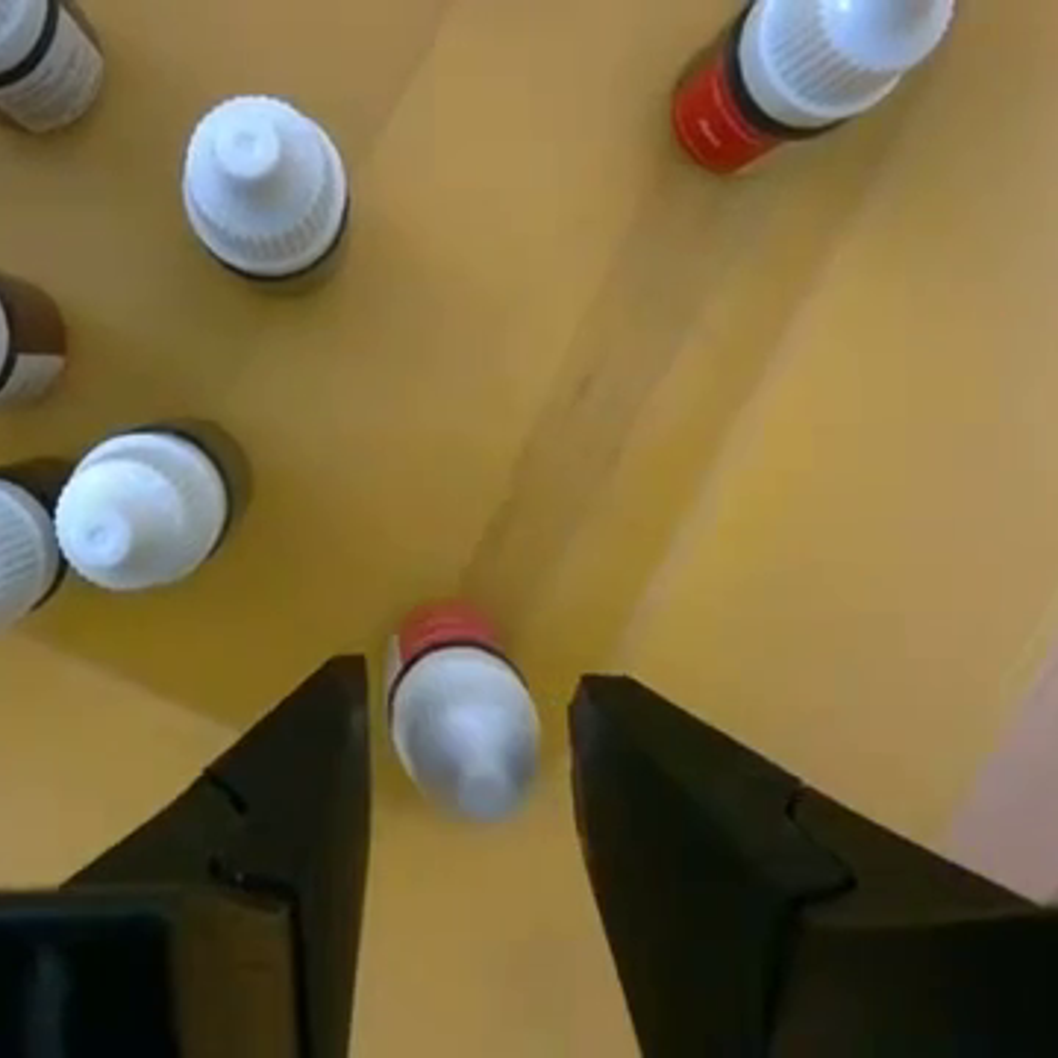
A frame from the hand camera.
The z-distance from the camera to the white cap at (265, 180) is 9.3 cm.
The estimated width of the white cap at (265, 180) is 1.8 cm.
